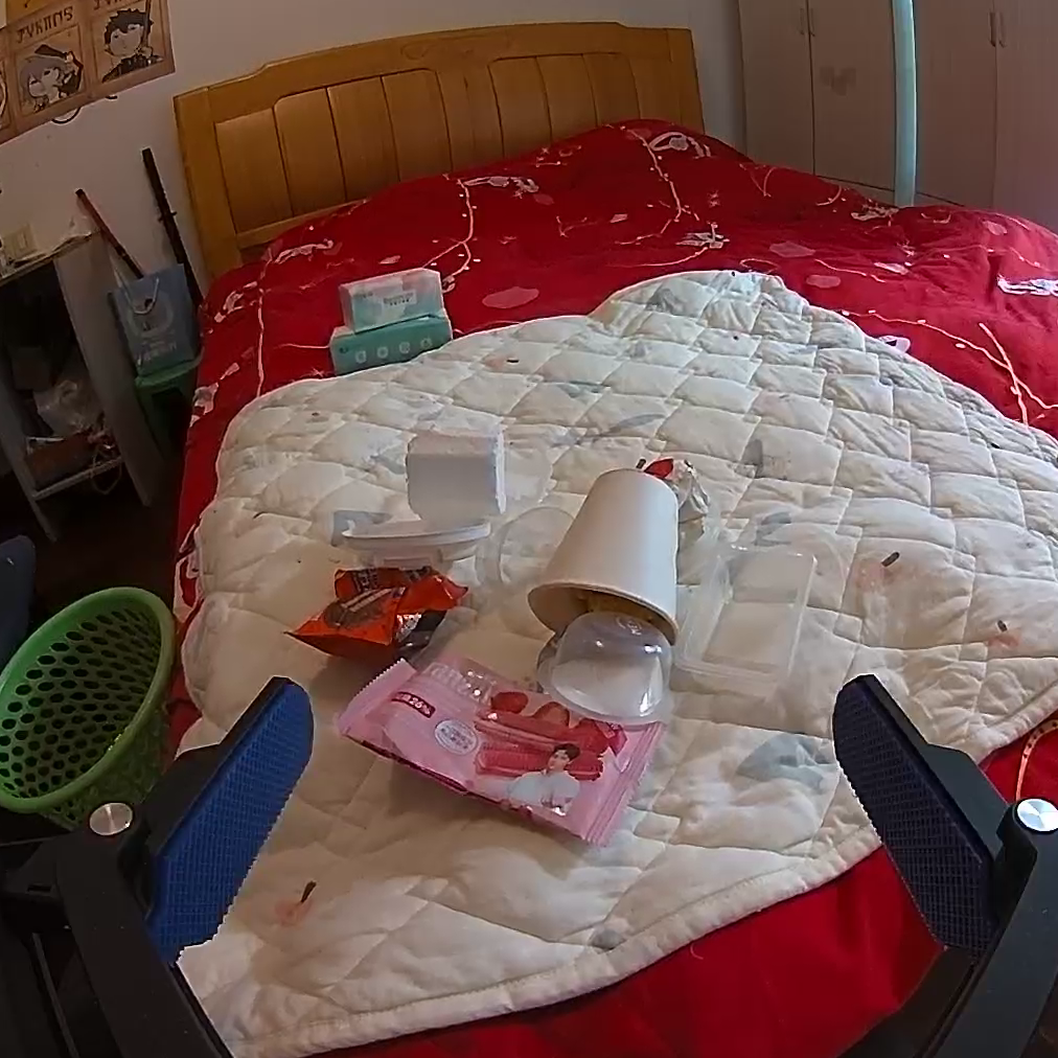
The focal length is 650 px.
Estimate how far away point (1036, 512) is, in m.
0.390
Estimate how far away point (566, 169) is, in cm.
168.1
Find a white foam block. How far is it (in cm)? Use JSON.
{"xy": [457, 472], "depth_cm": 41.0}
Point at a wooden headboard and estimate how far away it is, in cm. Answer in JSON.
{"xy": [444, 106], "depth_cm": 168.2}
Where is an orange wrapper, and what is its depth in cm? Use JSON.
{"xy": [376, 613], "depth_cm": 32.8}
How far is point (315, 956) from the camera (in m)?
0.184
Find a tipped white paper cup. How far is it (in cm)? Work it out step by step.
Location: (617, 550)
Opposite edges: (555, 547), (677, 553)
Apparent size = √((677 - 555)² + (553 - 547)²) = 122 px
Real size ≈ 6.3 cm
Distance = focal length · real size / apparent size = 650 · 6.3 / 122 = 33.6 cm
